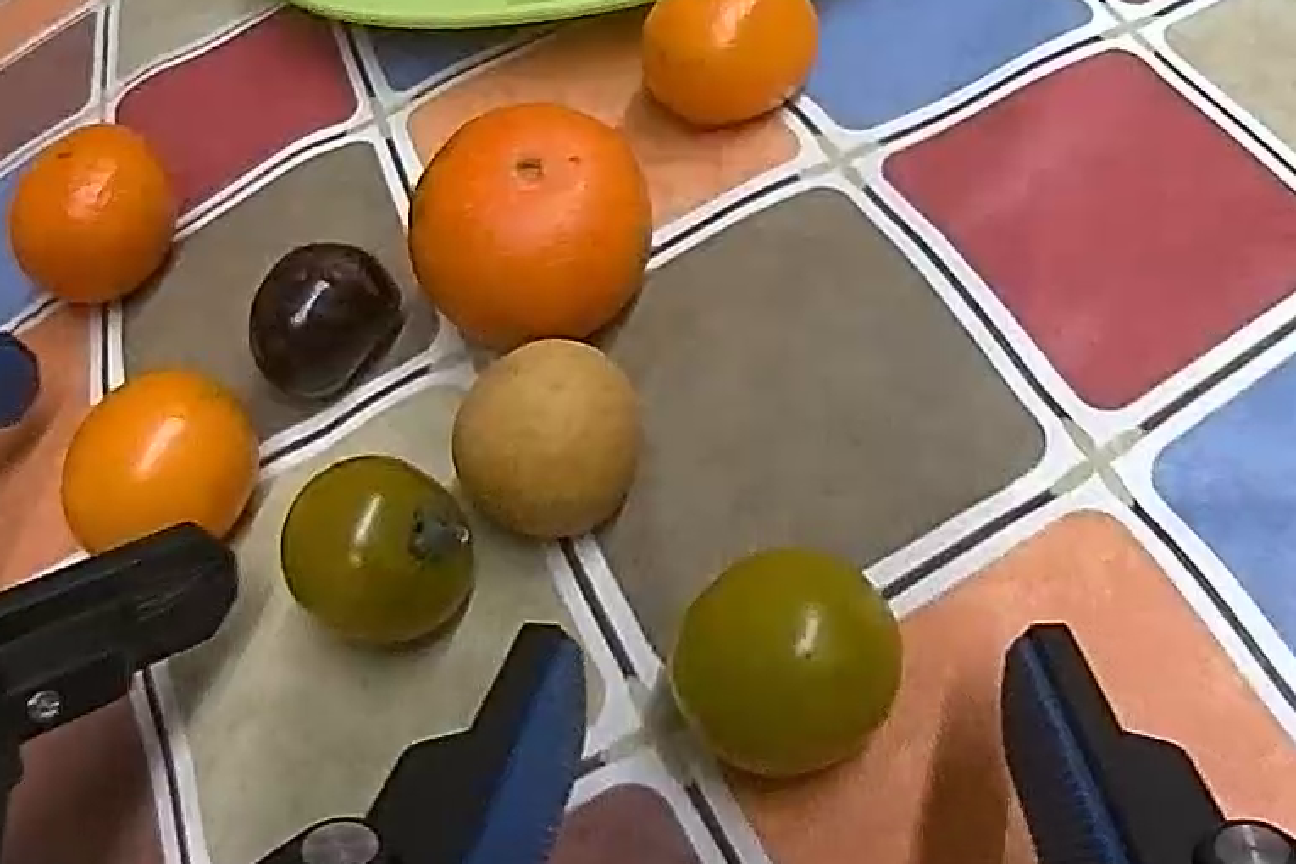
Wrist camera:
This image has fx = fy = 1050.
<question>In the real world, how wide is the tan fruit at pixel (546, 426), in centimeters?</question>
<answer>The tan fruit at pixel (546, 426): about 2.7 cm.</answer>
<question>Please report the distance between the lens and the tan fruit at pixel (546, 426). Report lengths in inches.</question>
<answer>I'd estimate 5.5 in.</answer>
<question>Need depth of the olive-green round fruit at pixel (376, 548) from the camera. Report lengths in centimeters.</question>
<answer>Depth: 13.1 cm.</answer>
